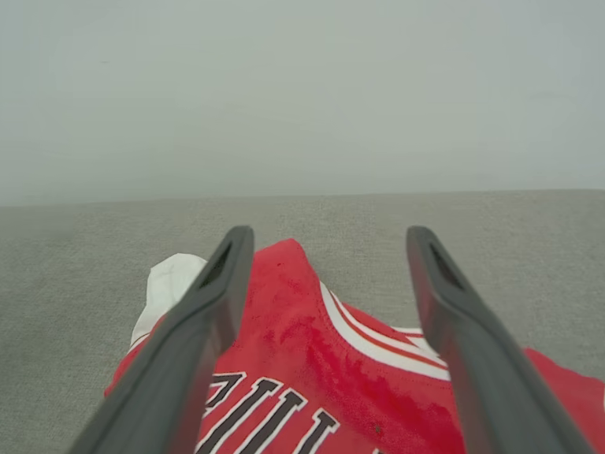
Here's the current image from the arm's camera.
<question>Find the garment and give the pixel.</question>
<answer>(332, 377)</answer>
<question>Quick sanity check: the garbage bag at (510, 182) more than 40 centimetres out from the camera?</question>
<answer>This photo doesn't show any garbage bag.</answer>
